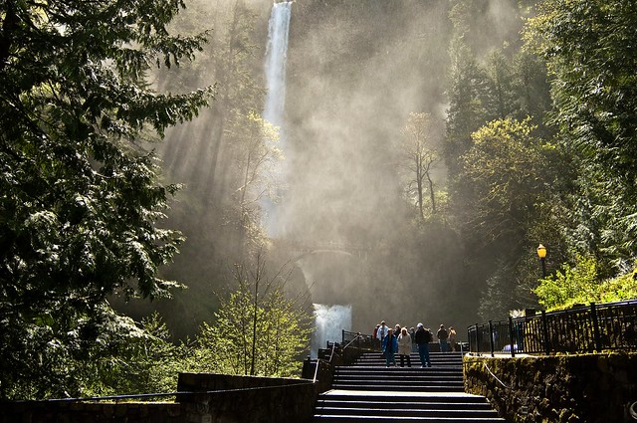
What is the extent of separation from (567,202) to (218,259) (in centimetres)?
2559

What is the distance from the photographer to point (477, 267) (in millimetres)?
46719

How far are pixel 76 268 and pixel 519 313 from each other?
21758 millimetres

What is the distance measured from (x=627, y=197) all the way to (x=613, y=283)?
349 cm

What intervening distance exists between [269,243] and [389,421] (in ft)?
112

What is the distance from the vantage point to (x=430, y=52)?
76000mm

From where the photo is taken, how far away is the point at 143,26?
9031 mm

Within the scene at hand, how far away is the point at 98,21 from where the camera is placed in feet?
24.1

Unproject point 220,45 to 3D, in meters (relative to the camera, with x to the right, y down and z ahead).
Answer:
(-9.80, -16.62, 47.09)

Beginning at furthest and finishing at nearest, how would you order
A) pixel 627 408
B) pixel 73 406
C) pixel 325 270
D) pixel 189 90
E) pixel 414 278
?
pixel 325 270 → pixel 414 278 → pixel 189 90 → pixel 627 408 → pixel 73 406

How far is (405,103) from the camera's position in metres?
76.3

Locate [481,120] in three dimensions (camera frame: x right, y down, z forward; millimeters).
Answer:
(17530, -9757, 50750)

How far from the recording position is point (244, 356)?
55.7ft

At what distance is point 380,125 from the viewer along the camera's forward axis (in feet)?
252

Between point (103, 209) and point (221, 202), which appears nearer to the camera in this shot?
point (103, 209)

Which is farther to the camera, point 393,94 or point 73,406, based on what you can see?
point 393,94

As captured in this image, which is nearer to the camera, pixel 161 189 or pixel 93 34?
pixel 93 34

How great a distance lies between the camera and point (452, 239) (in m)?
50.5

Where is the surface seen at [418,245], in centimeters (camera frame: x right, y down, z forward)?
(1140, 386, 5369)

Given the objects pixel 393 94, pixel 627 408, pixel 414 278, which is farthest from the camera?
pixel 393 94

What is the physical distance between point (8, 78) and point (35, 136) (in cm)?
90

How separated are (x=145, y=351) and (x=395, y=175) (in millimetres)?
63501

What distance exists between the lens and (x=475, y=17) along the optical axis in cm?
6525
